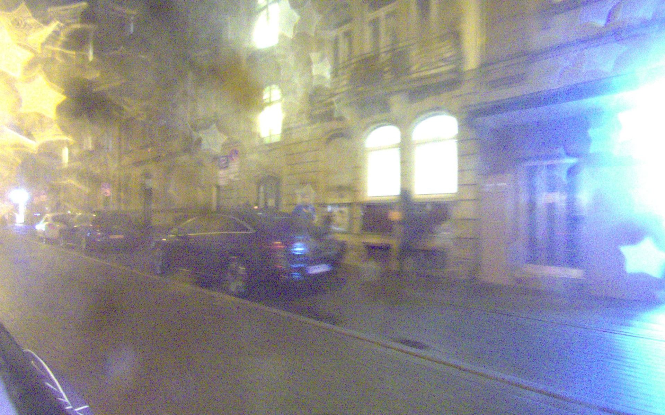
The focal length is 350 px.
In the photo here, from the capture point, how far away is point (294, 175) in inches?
427

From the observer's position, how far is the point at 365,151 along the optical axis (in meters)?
9.30

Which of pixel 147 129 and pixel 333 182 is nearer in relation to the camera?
pixel 333 182

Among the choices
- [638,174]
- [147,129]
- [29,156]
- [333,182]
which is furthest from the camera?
[29,156]

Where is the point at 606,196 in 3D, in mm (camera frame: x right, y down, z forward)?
(4575, -158, 5655)

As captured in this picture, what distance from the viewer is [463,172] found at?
7.31 metres

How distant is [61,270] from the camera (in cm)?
914

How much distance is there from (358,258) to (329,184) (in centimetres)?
242

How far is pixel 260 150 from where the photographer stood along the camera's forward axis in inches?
474

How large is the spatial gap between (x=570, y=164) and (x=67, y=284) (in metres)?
10.2

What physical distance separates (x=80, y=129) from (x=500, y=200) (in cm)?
3021

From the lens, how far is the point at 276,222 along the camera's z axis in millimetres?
6021

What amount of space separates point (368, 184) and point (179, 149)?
421 inches

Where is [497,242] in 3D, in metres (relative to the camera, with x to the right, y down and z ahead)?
(3.32, 0.69, 6.75)

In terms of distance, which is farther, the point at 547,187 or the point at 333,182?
the point at 333,182

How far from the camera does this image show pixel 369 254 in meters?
9.03

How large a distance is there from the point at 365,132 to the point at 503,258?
14.8ft

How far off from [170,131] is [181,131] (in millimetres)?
1749

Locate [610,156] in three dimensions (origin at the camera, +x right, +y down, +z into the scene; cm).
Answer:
(462, -80, 563)

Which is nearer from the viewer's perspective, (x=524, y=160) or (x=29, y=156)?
(x=524, y=160)

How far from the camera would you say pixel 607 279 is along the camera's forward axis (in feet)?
18.3

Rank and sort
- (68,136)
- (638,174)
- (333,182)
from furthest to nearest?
(68,136) > (333,182) > (638,174)

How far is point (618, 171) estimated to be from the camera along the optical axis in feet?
18.1
